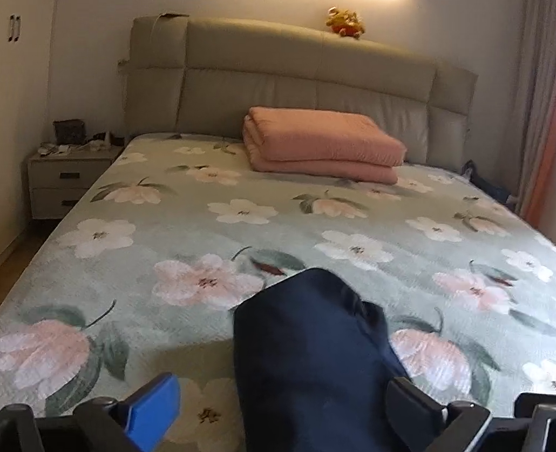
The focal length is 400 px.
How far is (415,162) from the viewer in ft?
6.969

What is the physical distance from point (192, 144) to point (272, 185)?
595 millimetres

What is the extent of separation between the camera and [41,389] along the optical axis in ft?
1.437

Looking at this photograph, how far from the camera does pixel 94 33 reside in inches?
72.88

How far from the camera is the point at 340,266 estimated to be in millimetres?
893

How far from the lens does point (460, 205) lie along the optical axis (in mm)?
1544

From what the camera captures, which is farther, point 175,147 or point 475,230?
point 175,147

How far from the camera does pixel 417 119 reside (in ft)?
6.848

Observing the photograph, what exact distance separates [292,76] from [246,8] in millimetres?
481

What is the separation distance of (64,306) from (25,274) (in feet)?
0.555

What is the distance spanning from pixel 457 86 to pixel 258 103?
1153mm

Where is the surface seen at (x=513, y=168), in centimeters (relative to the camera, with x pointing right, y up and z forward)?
(150.9, 42.1, 227.6)

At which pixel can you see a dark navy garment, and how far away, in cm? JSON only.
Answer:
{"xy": [315, 377], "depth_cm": 45.0}

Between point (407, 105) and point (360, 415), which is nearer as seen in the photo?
point (360, 415)

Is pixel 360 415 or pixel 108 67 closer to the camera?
pixel 360 415

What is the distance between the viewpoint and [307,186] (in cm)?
142.2

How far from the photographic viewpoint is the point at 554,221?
6.562ft

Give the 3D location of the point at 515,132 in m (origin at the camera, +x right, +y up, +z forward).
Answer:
(1.515, 0.657, 2.228)
